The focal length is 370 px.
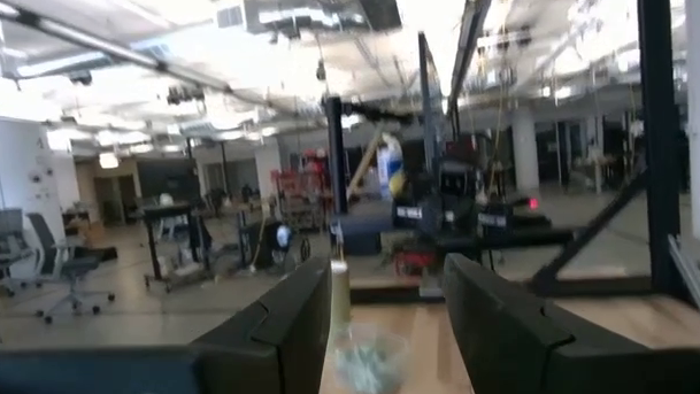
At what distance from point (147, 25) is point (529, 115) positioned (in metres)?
4.353

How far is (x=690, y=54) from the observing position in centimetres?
271.2

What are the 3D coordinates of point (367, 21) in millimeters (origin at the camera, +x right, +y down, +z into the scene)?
(178, -1804, 3840)

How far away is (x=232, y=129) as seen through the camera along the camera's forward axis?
4.986 m

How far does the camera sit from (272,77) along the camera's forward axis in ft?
15.765

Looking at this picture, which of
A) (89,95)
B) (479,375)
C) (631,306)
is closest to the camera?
(479,375)

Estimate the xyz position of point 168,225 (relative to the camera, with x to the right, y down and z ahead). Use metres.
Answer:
(-2.154, 0.341, 4.423)

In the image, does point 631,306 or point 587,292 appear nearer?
point 631,306

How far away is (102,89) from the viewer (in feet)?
15.251

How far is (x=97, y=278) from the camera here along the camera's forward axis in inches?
175.35

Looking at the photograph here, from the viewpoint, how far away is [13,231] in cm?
389.3

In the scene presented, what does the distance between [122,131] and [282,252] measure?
2734 millimetres

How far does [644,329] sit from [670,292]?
17.1 cm

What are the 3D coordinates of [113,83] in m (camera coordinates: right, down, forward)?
(-2.888, -1.388, 4.569)

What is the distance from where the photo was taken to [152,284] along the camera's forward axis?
3942 millimetres

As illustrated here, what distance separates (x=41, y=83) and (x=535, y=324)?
19.099 feet

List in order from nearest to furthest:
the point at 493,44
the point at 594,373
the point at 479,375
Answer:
1. the point at 594,373
2. the point at 479,375
3. the point at 493,44

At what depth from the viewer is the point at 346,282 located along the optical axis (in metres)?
0.693

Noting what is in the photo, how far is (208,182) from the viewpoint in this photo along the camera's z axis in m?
4.984

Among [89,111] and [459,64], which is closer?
[459,64]

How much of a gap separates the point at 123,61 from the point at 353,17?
255.4 centimetres

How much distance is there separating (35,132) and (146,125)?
3.768 feet

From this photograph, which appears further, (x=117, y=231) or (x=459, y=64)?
(x=117, y=231)
